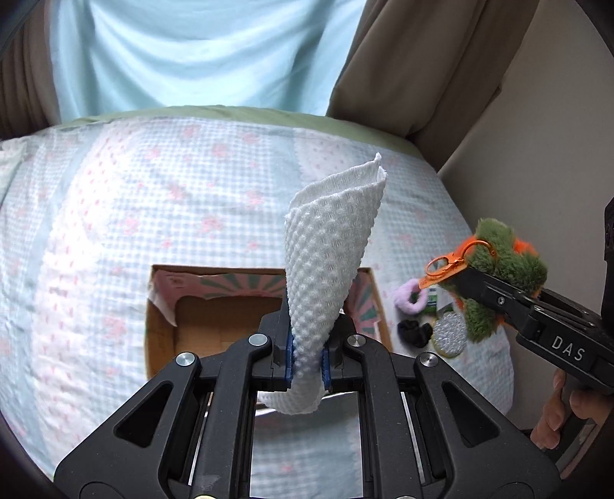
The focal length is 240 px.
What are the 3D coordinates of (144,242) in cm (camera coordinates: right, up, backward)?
(-29.8, -1.3, -35.8)

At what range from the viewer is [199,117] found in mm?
557

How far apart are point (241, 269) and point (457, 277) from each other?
9.59 inches

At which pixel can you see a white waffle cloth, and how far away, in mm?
[330,261], 73 mm

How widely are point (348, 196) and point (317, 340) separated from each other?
0.161 ft

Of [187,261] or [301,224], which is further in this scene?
[187,261]

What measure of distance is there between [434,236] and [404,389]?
0.600 metres

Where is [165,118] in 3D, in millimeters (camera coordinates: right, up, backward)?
(-399, 330, -520)

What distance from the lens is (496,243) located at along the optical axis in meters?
0.114

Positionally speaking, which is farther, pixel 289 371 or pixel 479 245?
pixel 479 245

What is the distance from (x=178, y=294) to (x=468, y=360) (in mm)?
613

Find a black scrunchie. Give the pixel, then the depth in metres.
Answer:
(414, 332), 0.385 metres

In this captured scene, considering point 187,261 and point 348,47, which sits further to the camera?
point 348,47

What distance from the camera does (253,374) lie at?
0.215ft

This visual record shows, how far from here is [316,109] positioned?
34.87 inches

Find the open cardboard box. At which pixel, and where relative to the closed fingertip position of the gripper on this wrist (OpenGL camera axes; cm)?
(215, 326), offset (-14.2, -10.5, -19.5)

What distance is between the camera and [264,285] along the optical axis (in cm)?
33.3

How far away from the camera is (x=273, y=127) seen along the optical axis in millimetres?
615

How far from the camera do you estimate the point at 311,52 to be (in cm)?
70.5

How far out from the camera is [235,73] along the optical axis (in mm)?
715

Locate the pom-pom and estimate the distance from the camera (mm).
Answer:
(495,253), 113 mm
